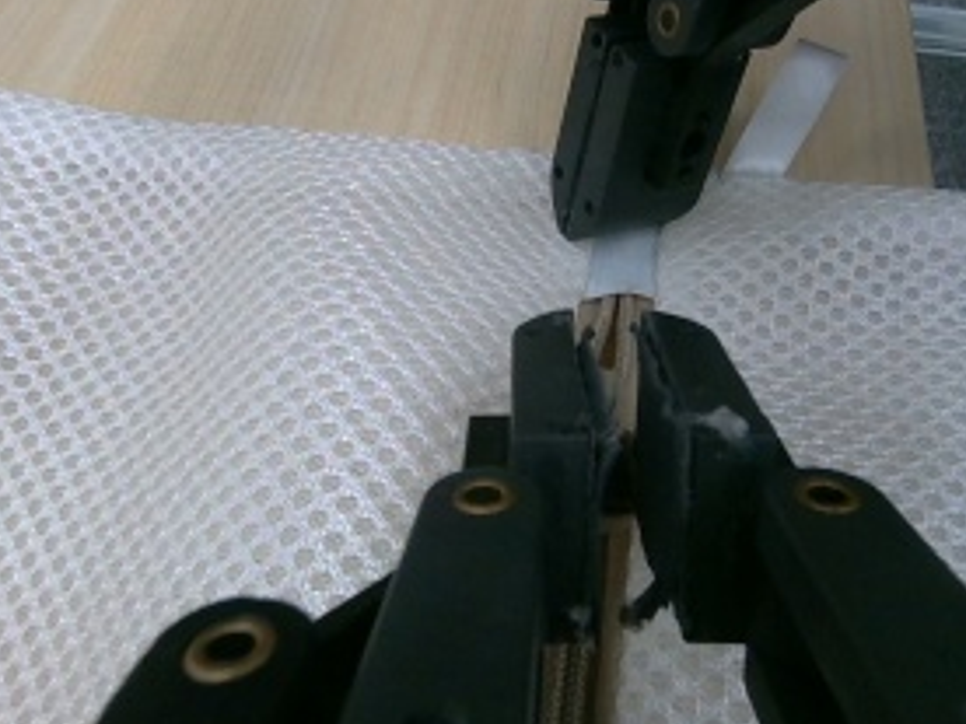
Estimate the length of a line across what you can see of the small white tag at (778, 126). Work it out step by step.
Physical size ≈ 3.0 cm
Endpoints: (752, 174), (825, 46)
Size in the image = √((825 - 752)² + (174 - 46)²) = 147 px
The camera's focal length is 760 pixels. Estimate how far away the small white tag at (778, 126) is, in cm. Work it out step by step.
Depth = focal length · physical size / size in the image = 760 · 3.0 / 147 = 15.5 cm
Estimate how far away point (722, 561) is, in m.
0.074
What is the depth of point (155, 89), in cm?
17.2
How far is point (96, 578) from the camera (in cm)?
11.6
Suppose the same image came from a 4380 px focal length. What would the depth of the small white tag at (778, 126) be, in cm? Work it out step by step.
Depth = focal length · physical size / size in the image = 4380 · 3.0 / 147 = 89.4 cm
